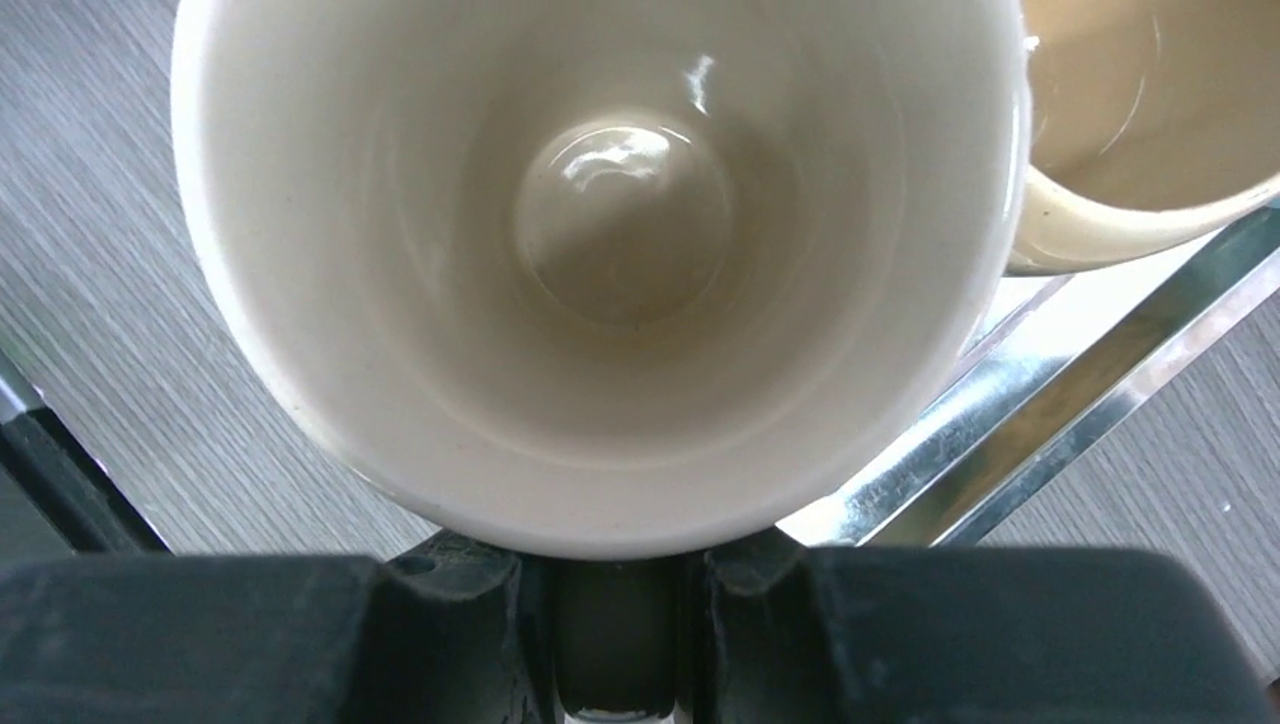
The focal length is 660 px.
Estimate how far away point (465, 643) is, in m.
0.051
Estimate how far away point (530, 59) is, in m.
0.115
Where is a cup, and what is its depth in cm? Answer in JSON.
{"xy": [601, 234], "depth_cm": 14.8}
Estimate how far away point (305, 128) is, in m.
0.080
